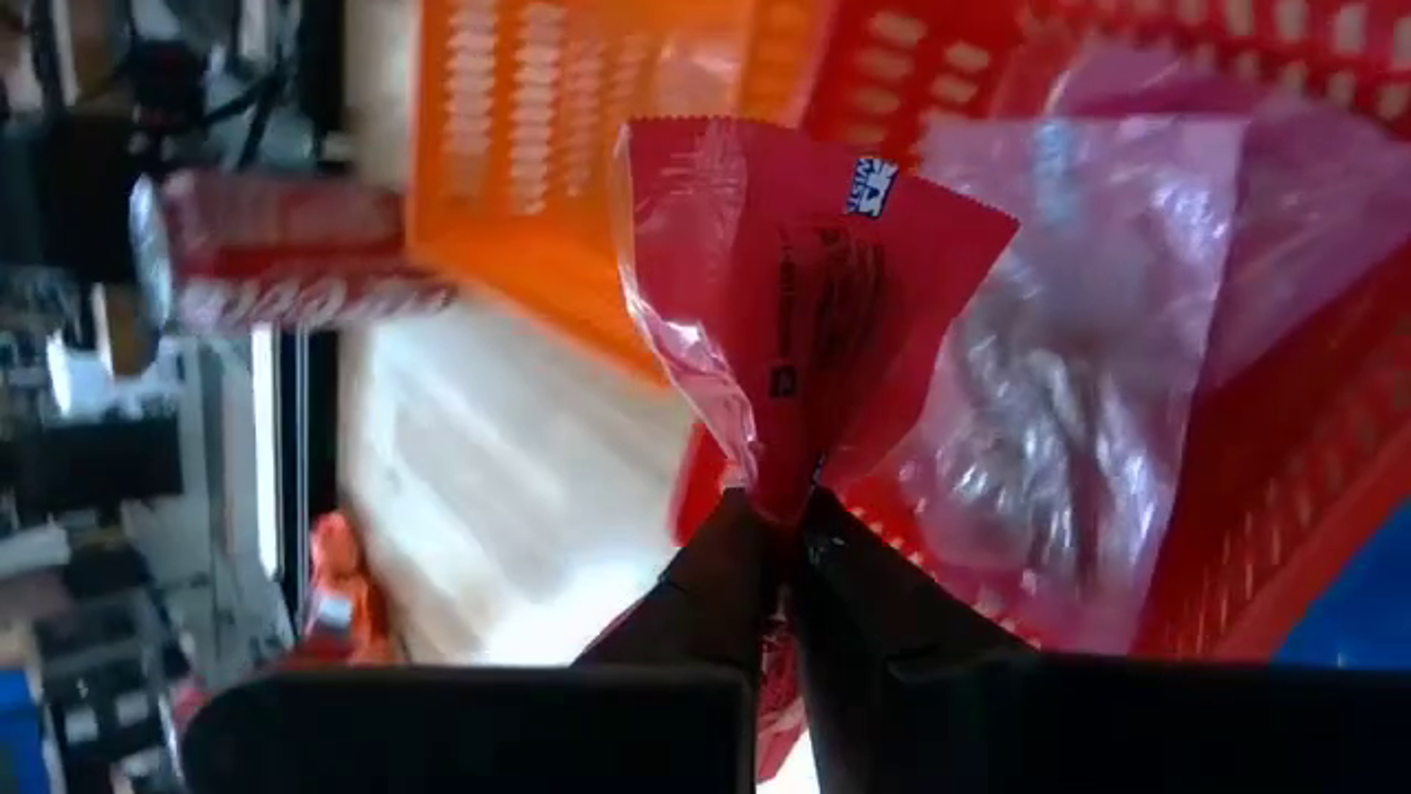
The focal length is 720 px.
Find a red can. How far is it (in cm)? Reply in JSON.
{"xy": [267, 250], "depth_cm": 28.3}
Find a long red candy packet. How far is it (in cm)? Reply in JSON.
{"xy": [805, 256], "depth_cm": 8.6}
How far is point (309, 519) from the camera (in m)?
0.543
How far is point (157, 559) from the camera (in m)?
4.403
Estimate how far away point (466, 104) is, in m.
0.258
